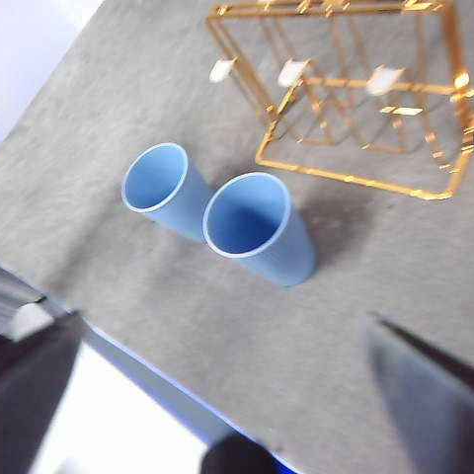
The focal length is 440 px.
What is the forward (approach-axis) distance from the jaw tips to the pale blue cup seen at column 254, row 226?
Roughly 31.1 cm.
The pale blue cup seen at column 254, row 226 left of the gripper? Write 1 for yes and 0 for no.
0
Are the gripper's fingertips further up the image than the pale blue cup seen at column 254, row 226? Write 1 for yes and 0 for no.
0.
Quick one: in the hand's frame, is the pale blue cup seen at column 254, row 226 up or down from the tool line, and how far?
Down by 8.3 cm.
